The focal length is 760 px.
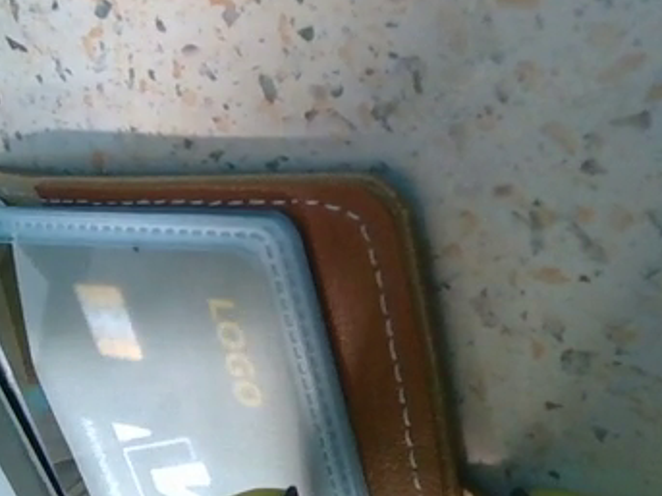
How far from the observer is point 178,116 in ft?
0.32

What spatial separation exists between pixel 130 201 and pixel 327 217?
3.2cm

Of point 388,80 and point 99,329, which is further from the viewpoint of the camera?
point 99,329

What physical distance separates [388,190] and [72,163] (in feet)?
0.18

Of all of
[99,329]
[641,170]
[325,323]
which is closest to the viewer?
[641,170]

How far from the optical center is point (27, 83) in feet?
0.37

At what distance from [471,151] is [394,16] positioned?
1.5cm

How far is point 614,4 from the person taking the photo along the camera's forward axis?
60 mm

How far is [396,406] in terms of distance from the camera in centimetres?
8.6

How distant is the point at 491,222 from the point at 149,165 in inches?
1.96

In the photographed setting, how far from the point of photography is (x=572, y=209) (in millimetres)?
70

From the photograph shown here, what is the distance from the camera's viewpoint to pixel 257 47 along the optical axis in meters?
0.08

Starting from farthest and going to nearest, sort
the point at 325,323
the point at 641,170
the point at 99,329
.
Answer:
the point at 99,329 → the point at 325,323 → the point at 641,170

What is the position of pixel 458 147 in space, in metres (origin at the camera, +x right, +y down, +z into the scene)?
(0.013, -0.010, 0.074)

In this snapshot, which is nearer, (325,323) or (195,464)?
(325,323)

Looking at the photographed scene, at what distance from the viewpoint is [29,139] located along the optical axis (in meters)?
0.12

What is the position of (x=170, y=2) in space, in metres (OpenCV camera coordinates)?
(-0.018, -0.028, 0.089)

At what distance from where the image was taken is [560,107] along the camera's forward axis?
66 millimetres

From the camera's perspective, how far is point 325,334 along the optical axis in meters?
0.09

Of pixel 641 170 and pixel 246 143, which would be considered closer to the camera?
pixel 641 170

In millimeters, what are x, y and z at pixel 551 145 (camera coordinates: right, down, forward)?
(20, -9, 68)

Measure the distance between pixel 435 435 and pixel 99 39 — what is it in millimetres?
65
